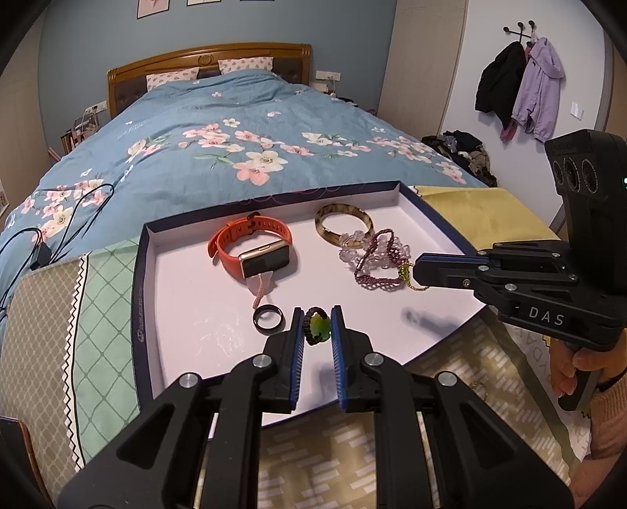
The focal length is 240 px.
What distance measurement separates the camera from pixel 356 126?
0.905 m

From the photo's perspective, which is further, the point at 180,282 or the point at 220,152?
the point at 220,152

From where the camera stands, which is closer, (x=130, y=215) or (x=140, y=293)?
(x=140, y=293)

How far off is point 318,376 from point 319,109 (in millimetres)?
1231

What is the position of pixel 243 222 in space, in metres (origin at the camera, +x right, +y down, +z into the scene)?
(-0.067, -0.028, 0.216)

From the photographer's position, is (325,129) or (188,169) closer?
(188,169)

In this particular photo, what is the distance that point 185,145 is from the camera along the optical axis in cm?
47.3

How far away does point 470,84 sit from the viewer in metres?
1.201

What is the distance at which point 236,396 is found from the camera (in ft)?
0.197

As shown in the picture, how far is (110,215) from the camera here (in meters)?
0.310

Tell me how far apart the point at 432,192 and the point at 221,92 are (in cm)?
155.9

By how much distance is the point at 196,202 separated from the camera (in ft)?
1.204

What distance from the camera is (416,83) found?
1683mm

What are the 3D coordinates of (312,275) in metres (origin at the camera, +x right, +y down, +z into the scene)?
(-0.003, 0.019, 0.203)

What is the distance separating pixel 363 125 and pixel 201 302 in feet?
3.299

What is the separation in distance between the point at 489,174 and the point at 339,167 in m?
1.411

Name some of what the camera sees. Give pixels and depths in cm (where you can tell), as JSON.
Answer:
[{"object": "white box lid tray", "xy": [188, 333], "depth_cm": 15.0}, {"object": "blue floral duvet", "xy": [235, 149], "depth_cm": 49.4}, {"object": "small ring", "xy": [476, 387]}, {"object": "patterned cloth", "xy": [353, 450], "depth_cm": 10.8}, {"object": "green-stone ring", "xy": [318, 327]}, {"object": "amber bangle", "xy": [344, 230]}]

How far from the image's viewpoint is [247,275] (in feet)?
0.599
